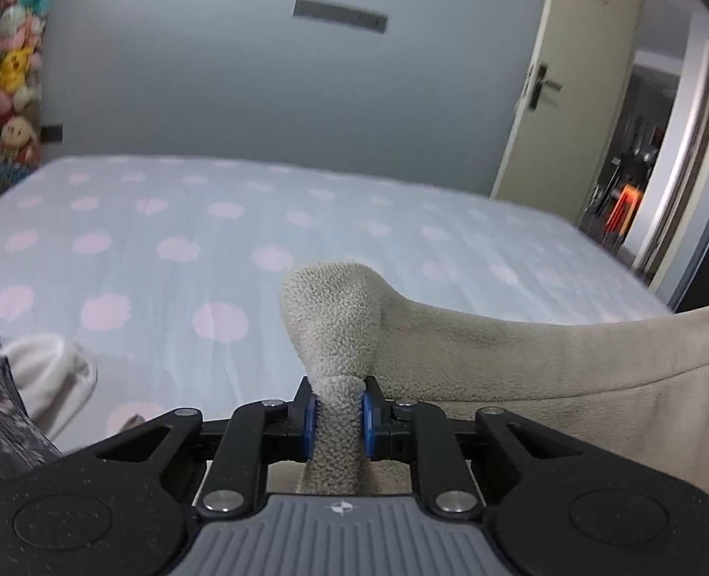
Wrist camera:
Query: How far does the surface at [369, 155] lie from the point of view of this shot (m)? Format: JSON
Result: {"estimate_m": 1.70}
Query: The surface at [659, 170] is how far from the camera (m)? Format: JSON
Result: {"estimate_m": 2.14}
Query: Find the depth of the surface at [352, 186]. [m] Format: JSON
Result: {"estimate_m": 0.98}
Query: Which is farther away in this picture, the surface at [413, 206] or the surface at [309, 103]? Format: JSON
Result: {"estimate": "surface at [309, 103]"}
